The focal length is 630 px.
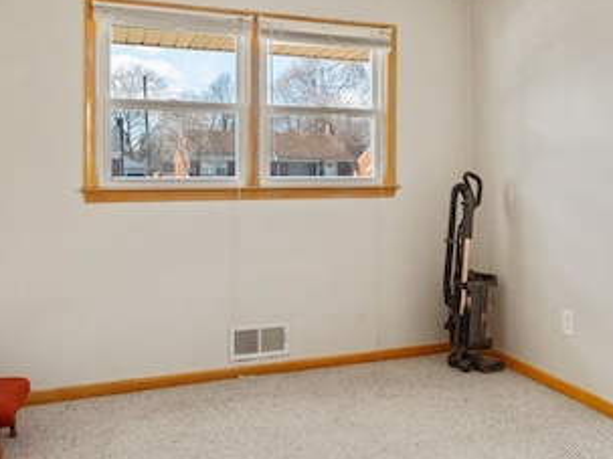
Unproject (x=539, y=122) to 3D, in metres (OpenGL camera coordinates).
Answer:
(1.43, 0.66, -3.71)

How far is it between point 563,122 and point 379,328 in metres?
1.80

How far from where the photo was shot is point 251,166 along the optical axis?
13.0 ft

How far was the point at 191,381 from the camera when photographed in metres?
3.91

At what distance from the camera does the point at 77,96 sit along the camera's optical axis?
141 inches

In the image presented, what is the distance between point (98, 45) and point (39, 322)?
1.58 m

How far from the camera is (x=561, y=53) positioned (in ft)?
11.4

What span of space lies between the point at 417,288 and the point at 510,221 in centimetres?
79

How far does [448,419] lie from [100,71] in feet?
8.91

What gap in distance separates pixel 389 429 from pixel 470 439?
0.40 metres

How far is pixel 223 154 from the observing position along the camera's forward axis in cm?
396

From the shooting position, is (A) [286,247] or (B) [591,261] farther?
(A) [286,247]

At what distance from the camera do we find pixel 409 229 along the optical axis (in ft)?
14.2

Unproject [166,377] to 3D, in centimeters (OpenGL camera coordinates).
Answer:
(-81, -86, -387)

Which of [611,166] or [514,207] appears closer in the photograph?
[611,166]

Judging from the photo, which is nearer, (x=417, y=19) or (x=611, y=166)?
(x=611, y=166)

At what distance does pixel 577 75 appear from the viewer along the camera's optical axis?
3.36m

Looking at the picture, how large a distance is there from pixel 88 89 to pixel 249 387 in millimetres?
1955

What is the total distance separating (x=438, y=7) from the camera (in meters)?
4.27

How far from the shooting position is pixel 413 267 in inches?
171

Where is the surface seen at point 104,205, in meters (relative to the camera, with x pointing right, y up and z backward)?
(-1.14, 0.15, -3.69)
